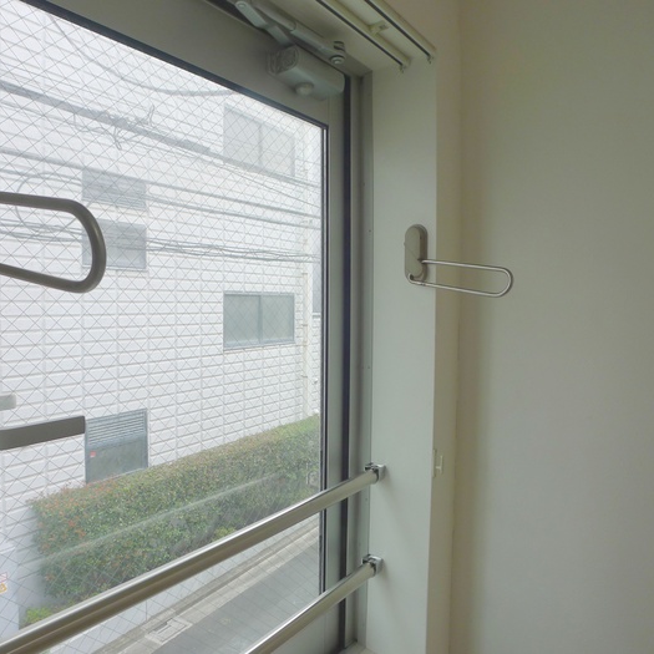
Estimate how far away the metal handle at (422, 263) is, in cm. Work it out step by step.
Endpoints: (403, 237), (511, 290)
Real size ≈ 20.2 cm
Apparent size = sqrt((511 - 403)^2 + (290 - 237)^2) = 120 px
Focal length ≈ 600 px
Distance from the camera = focal length * real size / apparent size = 600 * 20.2 / 120 = 101.0 cm
